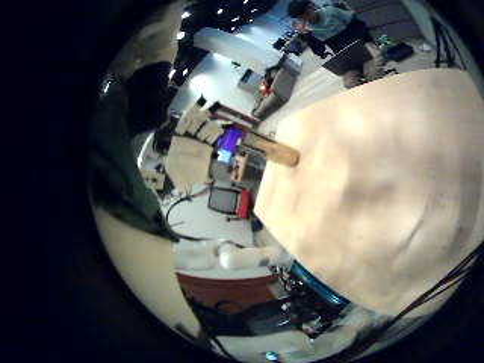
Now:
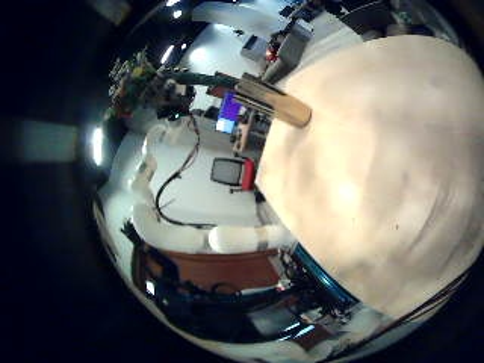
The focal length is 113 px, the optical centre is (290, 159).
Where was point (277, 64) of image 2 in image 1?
[271, 98]
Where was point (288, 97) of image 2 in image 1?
[279, 144]
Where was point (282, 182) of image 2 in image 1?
[278, 210]
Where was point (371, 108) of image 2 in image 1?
[340, 153]
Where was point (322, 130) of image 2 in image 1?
[307, 170]
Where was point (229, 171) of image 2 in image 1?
[226, 200]
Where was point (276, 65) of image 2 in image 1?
[269, 99]
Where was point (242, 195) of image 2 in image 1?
[239, 224]
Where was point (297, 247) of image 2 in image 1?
[293, 264]
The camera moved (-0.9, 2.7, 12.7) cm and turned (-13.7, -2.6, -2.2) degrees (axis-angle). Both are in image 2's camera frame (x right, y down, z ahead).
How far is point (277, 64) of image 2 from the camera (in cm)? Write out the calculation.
Same point in image 1: (271, 98)
Lens distortion: too large to triangulate
Estimated depth ≈ 221.2 cm
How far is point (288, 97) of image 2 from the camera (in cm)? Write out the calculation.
Same point in image 1: (279, 144)
Lens distortion: too large to triangulate
Estimated depth ≈ 35.8 cm
